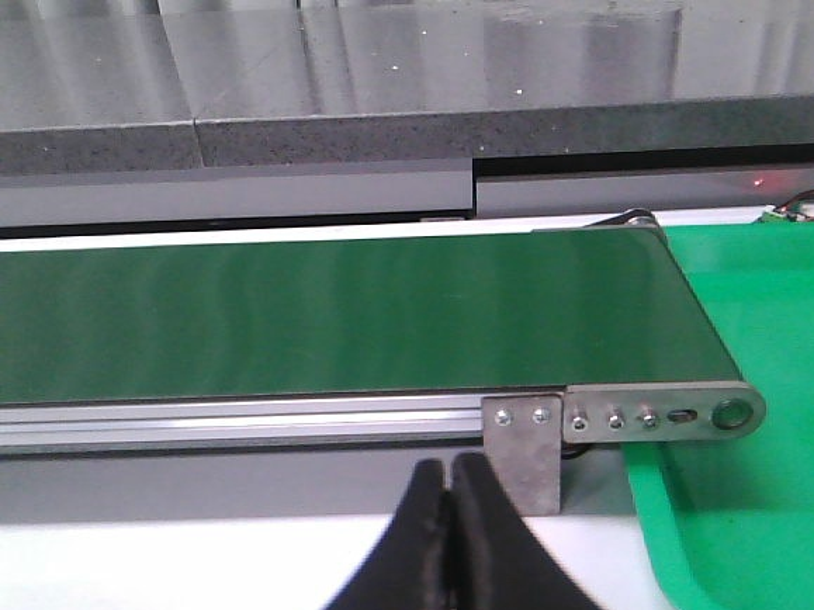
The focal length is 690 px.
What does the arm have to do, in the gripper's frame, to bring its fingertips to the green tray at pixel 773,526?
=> 13.8 centimetres right, 11.9 centimetres down, 15.6 centimetres forward.
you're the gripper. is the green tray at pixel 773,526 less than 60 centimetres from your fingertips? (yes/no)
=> Yes.
